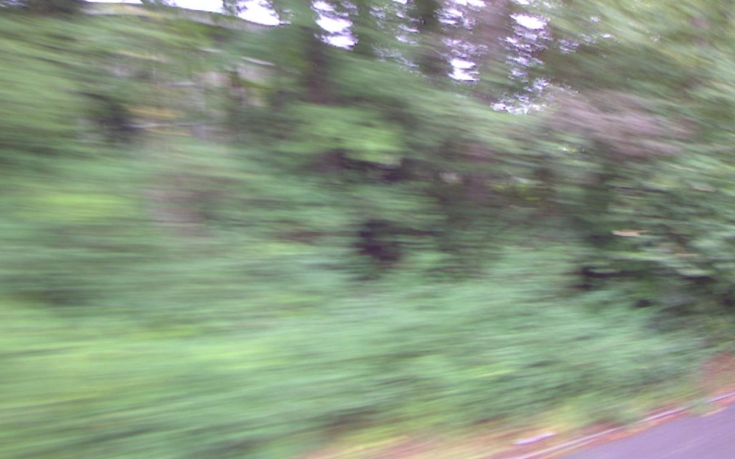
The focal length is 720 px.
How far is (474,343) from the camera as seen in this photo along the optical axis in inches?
234

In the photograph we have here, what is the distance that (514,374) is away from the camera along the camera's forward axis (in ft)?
21.3

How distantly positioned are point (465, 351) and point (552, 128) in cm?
315

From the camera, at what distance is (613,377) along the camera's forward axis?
6.33 metres

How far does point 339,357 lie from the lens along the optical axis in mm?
5279

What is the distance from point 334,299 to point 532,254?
201 centimetres

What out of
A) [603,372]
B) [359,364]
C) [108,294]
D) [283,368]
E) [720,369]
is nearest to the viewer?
[108,294]

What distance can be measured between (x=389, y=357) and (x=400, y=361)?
6.4 inches

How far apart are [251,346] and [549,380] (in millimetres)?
2756

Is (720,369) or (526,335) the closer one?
(526,335)

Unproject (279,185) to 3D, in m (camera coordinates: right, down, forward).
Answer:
(-1.06, -0.49, 8.54)

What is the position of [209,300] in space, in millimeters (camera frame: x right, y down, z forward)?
(-1125, 486, 5051)

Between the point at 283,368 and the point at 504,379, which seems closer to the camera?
the point at 283,368

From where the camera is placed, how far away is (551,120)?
786 cm

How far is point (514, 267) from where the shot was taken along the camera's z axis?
7.01 meters

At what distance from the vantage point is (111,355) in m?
3.96

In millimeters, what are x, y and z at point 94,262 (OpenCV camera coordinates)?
(-2091, 241, 5356)

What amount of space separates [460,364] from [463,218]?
4096 mm

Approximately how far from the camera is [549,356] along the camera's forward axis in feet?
20.3

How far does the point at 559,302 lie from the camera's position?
7.68 meters

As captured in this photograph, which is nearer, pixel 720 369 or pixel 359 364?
pixel 359 364

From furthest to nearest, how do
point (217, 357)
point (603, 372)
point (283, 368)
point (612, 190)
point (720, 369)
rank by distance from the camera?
point (720, 369) → point (612, 190) → point (603, 372) → point (283, 368) → point (217, 357)

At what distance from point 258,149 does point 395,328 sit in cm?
441
